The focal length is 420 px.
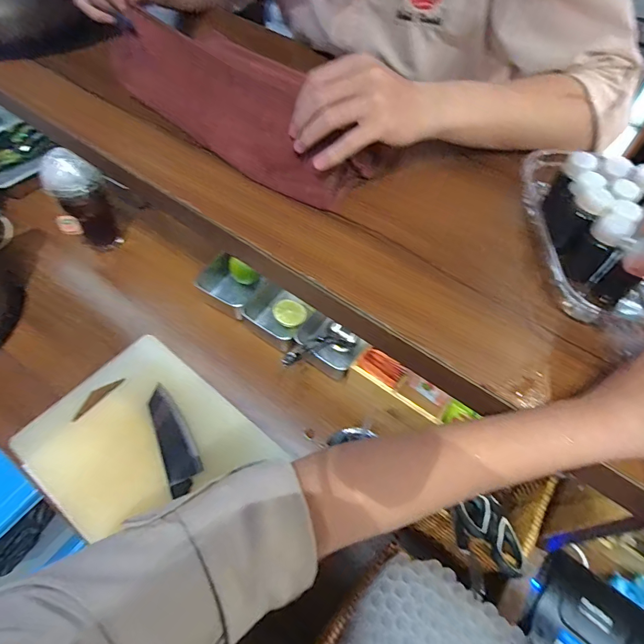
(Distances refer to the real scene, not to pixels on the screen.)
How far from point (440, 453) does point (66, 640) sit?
22.7 centimetres

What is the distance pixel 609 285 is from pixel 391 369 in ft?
1.043

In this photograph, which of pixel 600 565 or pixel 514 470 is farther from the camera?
pixel 600 565

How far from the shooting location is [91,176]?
704mm

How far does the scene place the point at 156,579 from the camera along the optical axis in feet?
0.750

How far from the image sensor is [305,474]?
29.1cm

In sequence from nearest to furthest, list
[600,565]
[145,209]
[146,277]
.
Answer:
[600,565] < [145,209] < [146,277]

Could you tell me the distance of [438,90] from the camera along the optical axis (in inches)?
16.22

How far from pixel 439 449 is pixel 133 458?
19.44 inches

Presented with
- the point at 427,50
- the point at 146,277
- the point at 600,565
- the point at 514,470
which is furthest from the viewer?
the point at 146,277

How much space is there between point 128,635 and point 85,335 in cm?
67.1

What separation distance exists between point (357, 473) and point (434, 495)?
0.053 m

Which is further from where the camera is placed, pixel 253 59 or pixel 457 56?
pixel 253 59

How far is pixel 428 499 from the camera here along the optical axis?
281mm

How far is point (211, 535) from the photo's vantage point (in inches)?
9.93

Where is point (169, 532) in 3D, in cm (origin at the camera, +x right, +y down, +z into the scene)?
(-9.1, 12.5, 24.8)

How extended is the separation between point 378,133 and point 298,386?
16.92 inches

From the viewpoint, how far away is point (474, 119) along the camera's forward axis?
1.422 feet

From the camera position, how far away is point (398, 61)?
1.747ft

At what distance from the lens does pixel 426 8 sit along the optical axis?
0.487 metres

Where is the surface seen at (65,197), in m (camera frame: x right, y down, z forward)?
(-0.434, -0.211, 0.707)

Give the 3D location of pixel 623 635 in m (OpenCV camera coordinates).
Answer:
(0.326, 0.339, 0.452)

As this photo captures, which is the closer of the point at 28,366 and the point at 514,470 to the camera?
the point at 514,470
